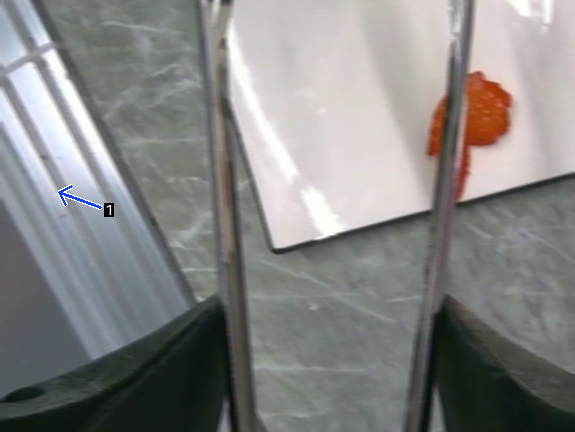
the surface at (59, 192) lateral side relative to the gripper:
left
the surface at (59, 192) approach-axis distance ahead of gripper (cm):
16
